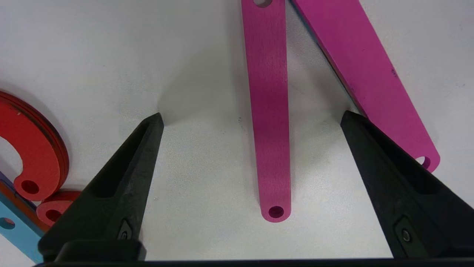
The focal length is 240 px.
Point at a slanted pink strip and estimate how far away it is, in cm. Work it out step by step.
Position in the image: (269, 111)
Edges: (251, 111), (288, 109)
Apparent size = sqrt((288 - 251)^2 + (111 - 109)^2) = 37 px
Real size ≈ 1.8 cm
Distance = focal length * real size / apparent size = 240 * 1.8 / 37 = 11.7 cm
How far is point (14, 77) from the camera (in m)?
0.12
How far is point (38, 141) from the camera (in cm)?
12.4
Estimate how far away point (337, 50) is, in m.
0.10
